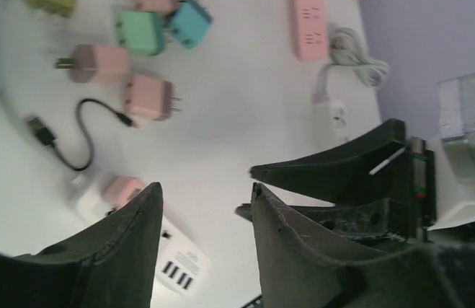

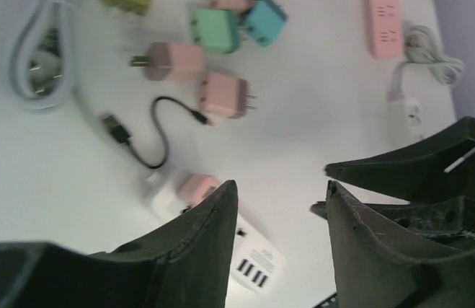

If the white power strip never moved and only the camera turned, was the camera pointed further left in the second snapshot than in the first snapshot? Yes.
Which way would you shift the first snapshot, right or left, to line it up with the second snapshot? Right.
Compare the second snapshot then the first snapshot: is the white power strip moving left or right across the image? Left.
